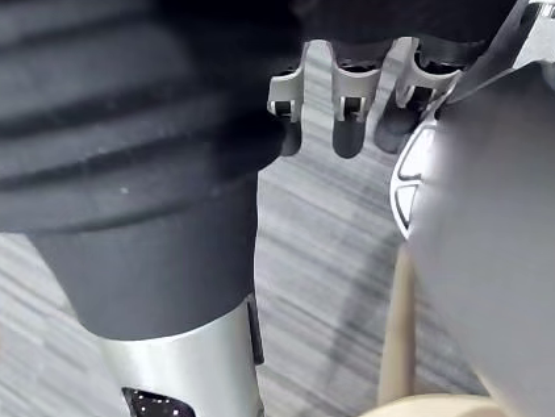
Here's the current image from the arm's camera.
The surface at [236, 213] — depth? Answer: about 2.6 inches
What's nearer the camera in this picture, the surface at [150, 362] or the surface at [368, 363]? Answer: the surface at [150, 362]
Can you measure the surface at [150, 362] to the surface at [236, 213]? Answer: about 1.1 inches
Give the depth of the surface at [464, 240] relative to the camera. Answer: about 3.8 inches
